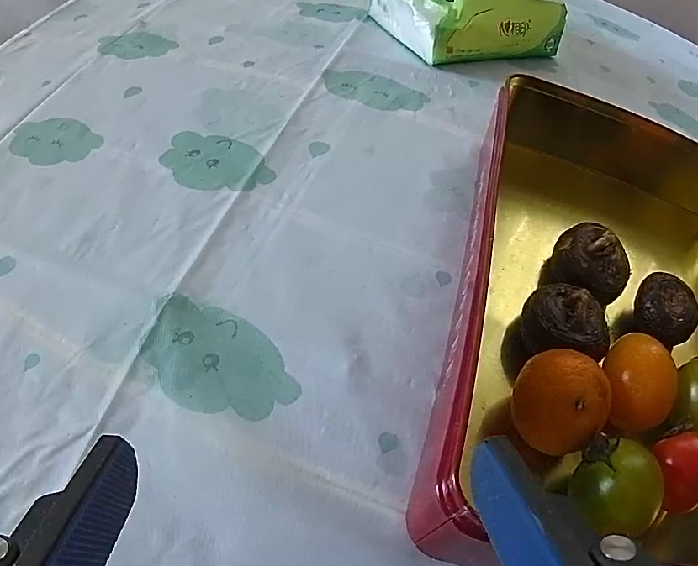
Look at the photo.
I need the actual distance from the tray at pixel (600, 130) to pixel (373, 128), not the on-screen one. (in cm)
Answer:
13.4 centimetres
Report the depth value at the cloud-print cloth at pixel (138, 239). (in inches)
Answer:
8.8 inches
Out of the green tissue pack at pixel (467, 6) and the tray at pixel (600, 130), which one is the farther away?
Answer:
the green tissue pack
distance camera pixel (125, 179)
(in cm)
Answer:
24.8 centimetres
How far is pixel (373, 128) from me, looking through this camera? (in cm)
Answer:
29.2 centimetres
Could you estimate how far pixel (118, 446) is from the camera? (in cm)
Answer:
9.9 centimetres
